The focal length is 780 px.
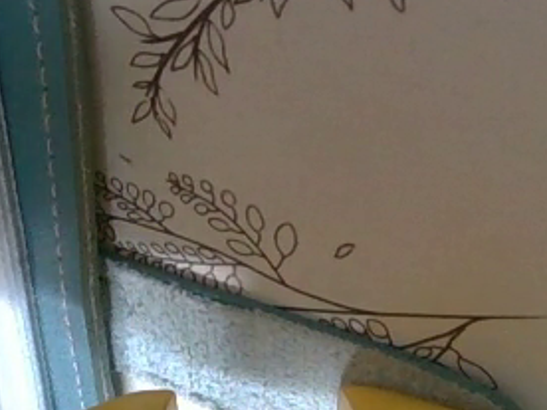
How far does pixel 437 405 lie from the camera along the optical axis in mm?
87

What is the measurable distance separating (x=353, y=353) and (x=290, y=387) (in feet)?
0.042

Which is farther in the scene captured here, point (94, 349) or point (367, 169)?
point (94, 349)

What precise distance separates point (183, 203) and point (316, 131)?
0.021 metres

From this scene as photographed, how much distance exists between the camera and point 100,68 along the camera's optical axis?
0.084 metres

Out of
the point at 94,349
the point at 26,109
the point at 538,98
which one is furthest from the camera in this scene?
the point at 94,349

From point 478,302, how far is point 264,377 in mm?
33

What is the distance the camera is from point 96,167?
0.093m

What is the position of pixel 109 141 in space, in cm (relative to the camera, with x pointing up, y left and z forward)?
(0.7, 1.9, 9.0)

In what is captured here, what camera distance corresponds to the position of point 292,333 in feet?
0.311

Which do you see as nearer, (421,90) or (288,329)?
(421,90)

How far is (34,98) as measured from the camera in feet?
0.276

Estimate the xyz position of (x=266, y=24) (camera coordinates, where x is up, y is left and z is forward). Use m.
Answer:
(0.017, 0.001, 0.072)

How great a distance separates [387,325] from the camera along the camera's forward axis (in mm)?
88

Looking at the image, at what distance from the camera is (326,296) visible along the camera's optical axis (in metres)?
0.089

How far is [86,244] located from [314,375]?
0.033 metres

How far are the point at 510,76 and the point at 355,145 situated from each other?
17mm

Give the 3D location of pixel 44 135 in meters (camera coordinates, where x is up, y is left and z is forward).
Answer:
(0.008, 0.026, 0.087)

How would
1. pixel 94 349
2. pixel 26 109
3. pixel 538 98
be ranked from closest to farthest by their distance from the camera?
pixel 538 98 → pixel 26 109 → pixel 94 349

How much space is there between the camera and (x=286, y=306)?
93mm

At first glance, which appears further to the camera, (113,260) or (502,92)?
(113,260)

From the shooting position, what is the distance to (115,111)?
0.087m
